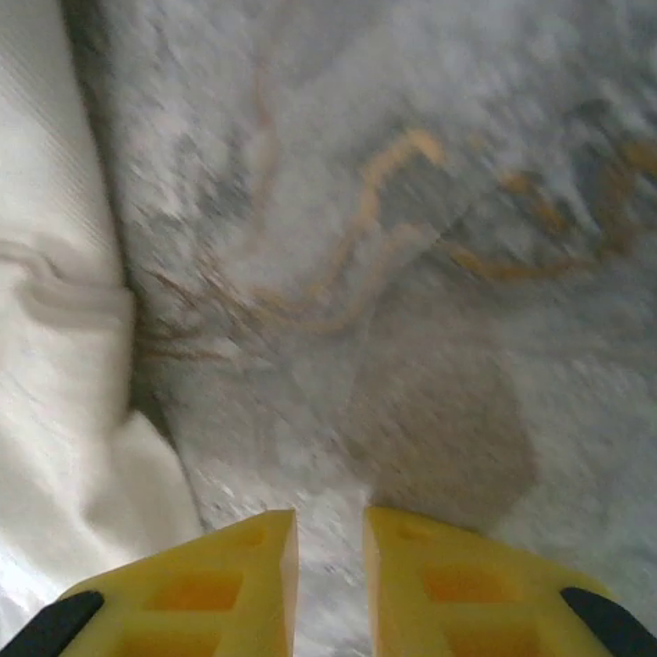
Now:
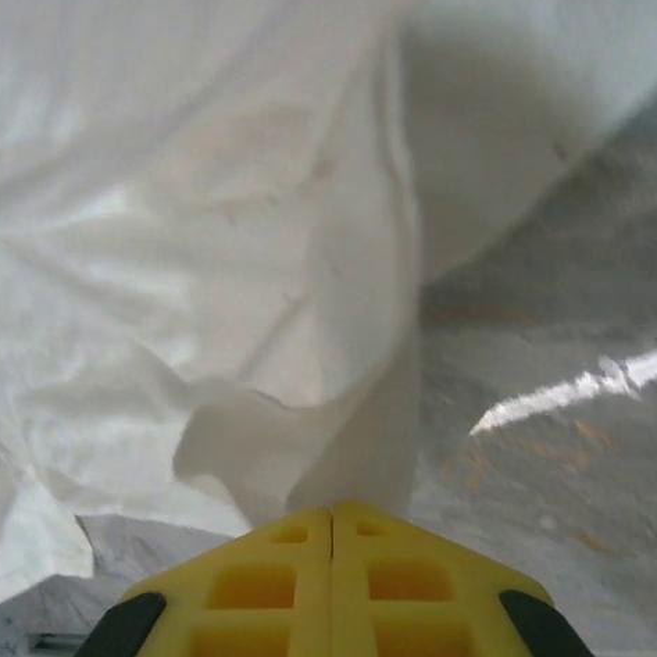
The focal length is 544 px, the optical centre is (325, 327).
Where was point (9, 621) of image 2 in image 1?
out of view
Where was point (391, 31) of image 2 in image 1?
out of view
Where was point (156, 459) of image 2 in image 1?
out of view
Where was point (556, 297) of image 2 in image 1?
out of view
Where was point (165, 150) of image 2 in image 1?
hidden
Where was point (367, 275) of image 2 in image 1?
out of view
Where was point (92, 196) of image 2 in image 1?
hidden
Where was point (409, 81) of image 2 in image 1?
out of view
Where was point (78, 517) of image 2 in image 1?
out of view
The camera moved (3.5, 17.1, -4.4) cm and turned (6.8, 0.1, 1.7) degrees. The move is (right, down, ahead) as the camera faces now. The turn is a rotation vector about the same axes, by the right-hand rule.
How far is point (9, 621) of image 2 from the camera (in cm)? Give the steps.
Match in image 1: out of view, so can't triangulate
Depth by eye ≈ 75.1 cm
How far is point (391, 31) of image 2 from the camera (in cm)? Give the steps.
Match in image 1: out of view, so can't triangulate
Depth by eye ≈ 13.3 cm
